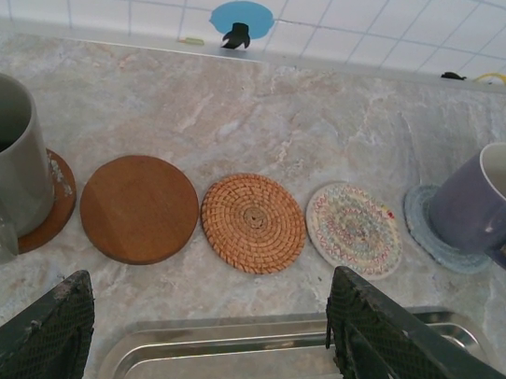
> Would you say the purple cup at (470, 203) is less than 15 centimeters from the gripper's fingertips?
No.
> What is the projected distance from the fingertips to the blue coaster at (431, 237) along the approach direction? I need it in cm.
24 centimeters.
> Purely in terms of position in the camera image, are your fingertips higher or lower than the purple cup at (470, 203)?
Lower.
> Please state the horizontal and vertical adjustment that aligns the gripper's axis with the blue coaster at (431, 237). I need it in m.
0.24 meters right, 0.18 meters down.
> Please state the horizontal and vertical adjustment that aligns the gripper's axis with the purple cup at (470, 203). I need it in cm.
25 centimeters right, 12 centimeters down.
